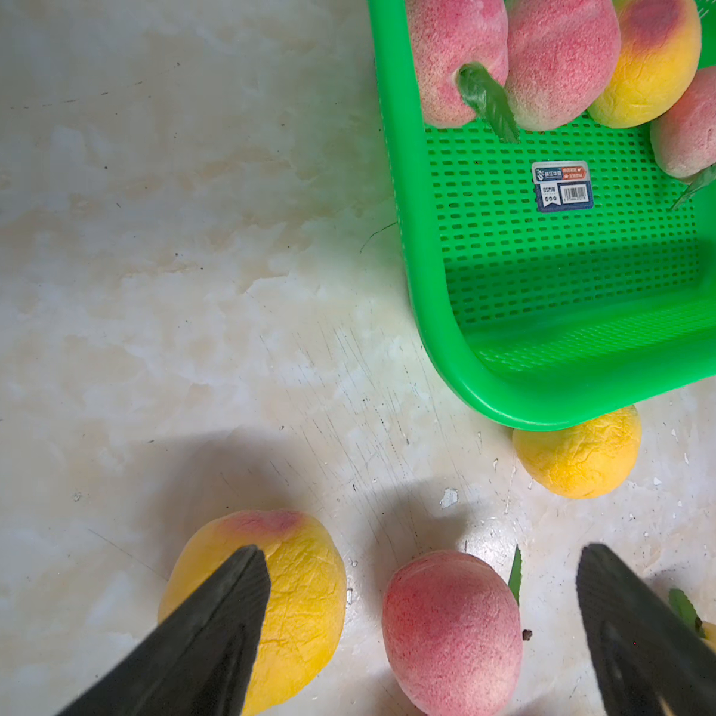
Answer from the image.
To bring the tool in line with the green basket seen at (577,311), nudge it right.
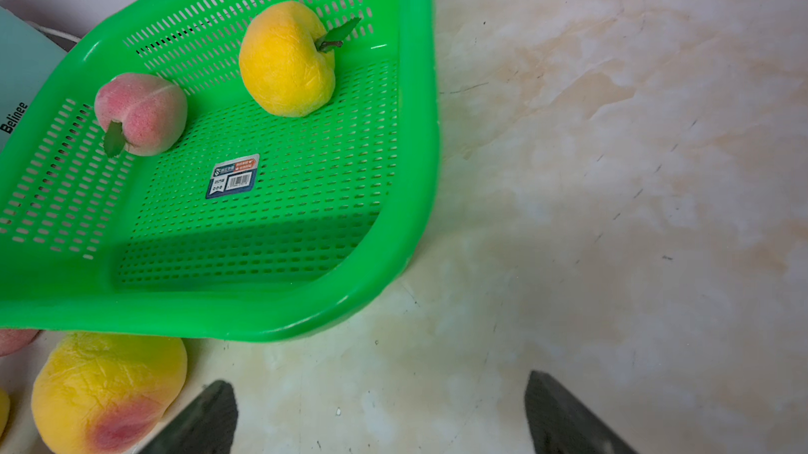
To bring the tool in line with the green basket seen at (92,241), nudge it left.
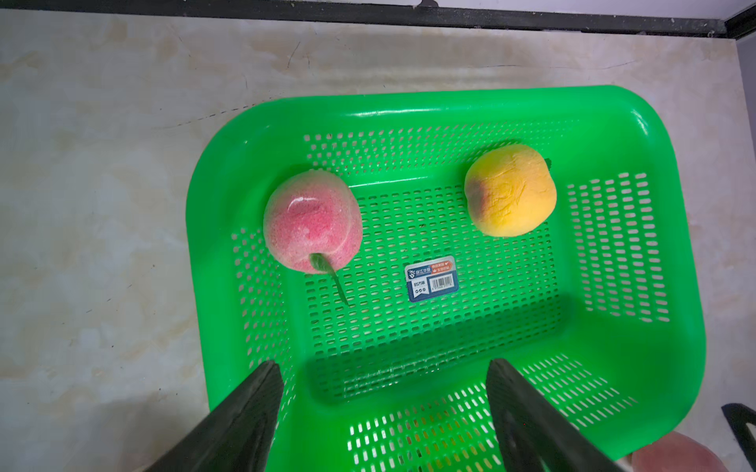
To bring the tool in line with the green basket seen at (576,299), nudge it right.
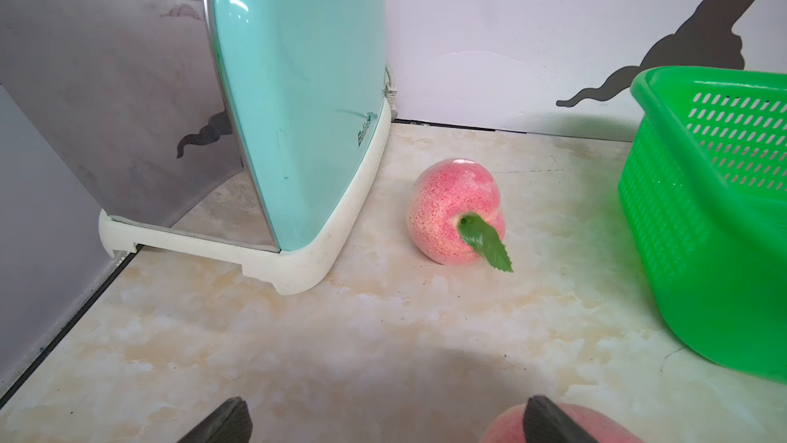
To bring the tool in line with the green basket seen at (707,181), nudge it right.
